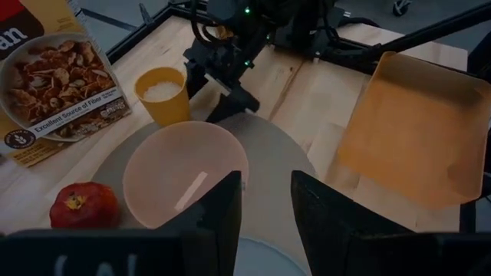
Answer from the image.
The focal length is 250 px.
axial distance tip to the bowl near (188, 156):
28.0cm.
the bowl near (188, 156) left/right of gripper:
Left.
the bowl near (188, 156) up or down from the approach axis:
Down.
